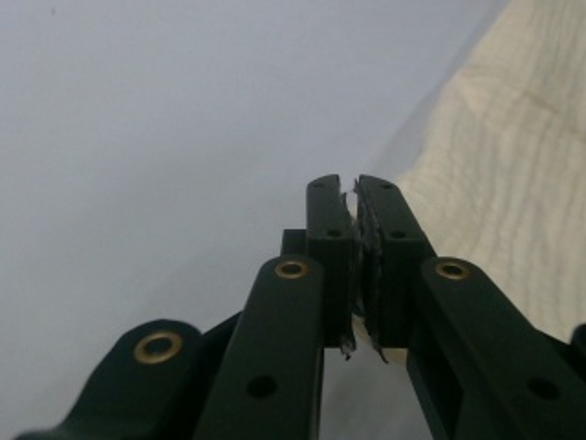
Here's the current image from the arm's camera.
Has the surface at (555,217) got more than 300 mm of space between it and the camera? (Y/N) N.
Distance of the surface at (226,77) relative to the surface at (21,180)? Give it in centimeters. 9.4
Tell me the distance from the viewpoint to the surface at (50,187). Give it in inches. 6.1
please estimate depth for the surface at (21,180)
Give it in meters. 0.156
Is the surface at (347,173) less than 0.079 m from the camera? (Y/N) N.
